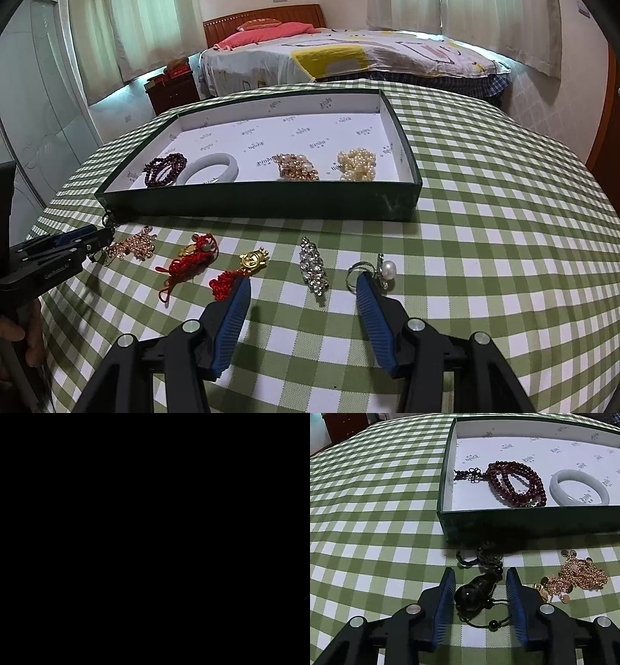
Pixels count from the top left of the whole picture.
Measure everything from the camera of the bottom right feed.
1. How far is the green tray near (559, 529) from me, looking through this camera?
Approx. 13.8 centimetres.
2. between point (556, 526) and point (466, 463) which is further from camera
Point (466, 463).
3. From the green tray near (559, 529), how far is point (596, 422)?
Approx. 54.8 centimetres.
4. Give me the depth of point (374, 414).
Approx. 168.8 centimetres.
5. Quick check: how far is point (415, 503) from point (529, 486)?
Approx. 11.9 centimetres.
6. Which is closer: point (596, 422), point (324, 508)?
Point (324, 508).
